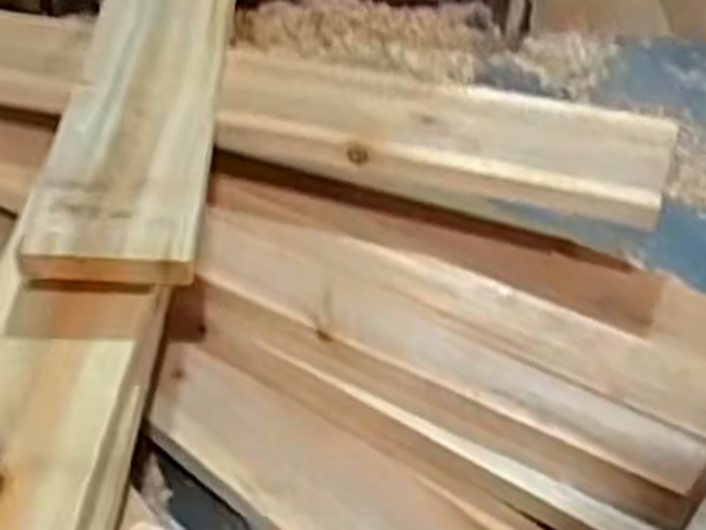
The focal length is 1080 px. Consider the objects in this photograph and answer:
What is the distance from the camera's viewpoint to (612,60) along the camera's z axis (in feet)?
2.79

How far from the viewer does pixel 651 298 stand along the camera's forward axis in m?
0.56

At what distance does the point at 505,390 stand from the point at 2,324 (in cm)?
22.2

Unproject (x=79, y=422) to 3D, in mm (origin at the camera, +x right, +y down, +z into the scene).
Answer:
(-112, 64, 424)

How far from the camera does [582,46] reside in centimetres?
86.1

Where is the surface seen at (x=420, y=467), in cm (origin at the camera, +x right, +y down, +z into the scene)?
(2.8, 8.9, 47.0)

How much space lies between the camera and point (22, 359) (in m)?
0.45

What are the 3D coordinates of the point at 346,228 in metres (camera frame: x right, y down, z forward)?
(-0.006, -0.018, 0.568)

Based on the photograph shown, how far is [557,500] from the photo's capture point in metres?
0.45

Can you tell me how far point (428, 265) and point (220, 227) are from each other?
0.11 meters

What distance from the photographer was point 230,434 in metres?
0.48

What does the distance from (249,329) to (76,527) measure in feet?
0.50

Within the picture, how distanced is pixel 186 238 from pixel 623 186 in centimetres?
20.9

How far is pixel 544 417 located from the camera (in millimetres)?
464

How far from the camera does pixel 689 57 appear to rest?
2.817 ft

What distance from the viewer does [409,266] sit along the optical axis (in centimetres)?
53.7
